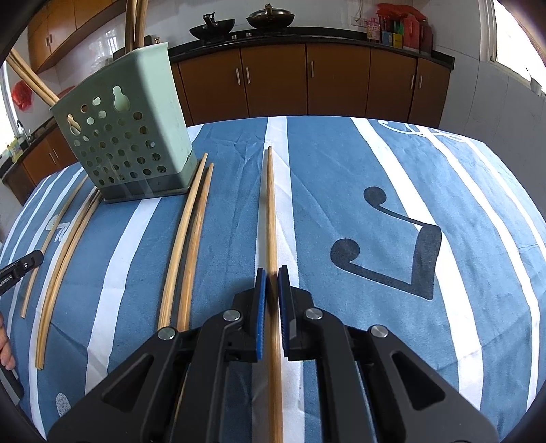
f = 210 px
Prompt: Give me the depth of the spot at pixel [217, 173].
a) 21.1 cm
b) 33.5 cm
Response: a

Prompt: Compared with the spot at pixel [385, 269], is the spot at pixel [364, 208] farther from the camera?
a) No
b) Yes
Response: b

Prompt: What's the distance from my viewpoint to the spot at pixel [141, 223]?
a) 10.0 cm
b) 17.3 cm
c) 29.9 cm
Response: b

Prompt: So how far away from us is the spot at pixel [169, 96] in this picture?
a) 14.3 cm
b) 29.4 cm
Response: a

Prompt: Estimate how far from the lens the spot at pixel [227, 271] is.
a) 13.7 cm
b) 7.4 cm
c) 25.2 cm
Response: a

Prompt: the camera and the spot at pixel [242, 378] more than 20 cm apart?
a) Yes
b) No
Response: b

